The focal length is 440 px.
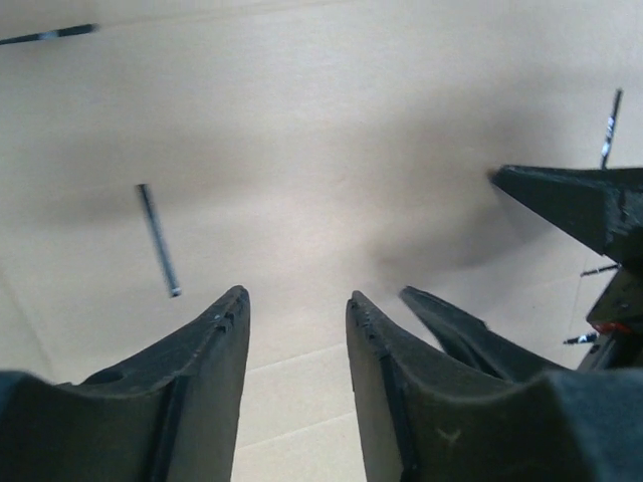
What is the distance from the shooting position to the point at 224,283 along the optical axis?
0.217 metres

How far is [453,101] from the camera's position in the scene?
214 mm

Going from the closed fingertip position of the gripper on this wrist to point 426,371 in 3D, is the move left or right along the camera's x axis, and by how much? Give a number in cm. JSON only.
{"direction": "right", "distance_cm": 2.8}

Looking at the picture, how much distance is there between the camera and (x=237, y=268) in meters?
0.215

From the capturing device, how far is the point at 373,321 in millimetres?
110

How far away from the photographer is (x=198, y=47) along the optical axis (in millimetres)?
170

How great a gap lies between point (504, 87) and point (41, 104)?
208 millimetres

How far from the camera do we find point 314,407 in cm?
27.4

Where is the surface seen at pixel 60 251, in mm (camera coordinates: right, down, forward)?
(-115, 5, 185)

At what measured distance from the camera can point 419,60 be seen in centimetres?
20.0

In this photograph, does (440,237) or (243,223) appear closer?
(243,223)

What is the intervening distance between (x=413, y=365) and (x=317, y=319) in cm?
16.4

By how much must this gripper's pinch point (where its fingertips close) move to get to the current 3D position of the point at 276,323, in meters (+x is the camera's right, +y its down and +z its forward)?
(-0.016, 0.026, 0.088)

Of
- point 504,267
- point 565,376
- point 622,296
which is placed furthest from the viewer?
point 504,267

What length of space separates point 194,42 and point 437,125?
0.392ft

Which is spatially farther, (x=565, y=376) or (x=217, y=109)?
(x=217, y=109)

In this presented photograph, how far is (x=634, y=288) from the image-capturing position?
0.658 ft

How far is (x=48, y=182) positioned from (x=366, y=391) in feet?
0.497

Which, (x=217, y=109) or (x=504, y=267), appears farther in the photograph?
(x=504, y=267)

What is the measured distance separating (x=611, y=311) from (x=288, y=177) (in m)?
0.162

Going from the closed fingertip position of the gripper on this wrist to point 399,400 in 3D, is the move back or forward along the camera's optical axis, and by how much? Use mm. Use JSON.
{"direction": "back", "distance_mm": 74}

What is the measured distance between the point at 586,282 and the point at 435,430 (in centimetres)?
30.0

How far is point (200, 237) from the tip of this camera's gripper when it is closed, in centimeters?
7.5

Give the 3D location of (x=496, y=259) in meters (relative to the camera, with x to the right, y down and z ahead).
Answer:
(0.106, 0.011, 0.268)

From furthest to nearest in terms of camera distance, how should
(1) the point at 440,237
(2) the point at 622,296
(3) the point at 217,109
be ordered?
(1) the point at 440,237, (2) the point at 622,296, (3) the point at 217,109

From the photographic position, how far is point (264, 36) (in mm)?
175

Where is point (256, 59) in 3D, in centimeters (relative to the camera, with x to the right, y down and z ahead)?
(-2.7, -7.5, 17.8)
